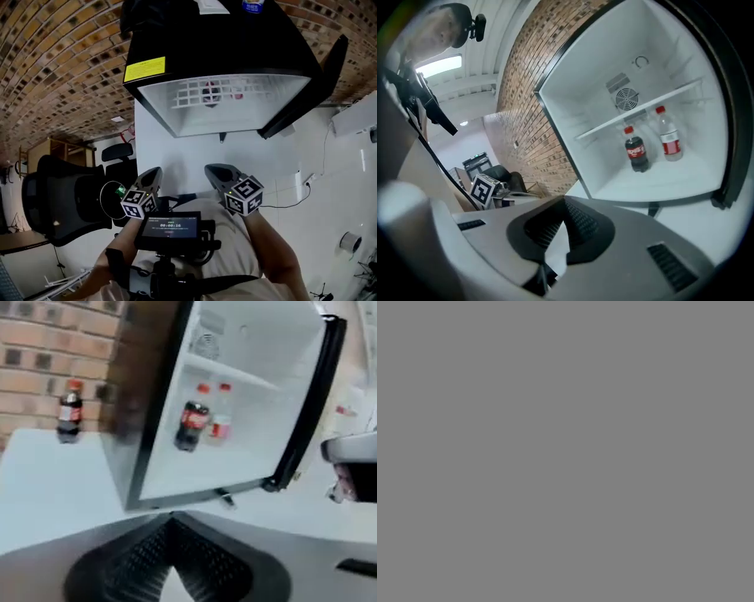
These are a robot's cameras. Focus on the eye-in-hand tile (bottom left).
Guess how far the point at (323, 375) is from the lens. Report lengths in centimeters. ~38.7cm
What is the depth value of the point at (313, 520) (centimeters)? ~44.6cm
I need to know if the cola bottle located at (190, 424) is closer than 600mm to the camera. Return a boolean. True
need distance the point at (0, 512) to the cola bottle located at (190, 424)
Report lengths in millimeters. ~377mm
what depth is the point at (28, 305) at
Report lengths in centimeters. ~25.1cm
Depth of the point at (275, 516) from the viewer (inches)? ~16.4in
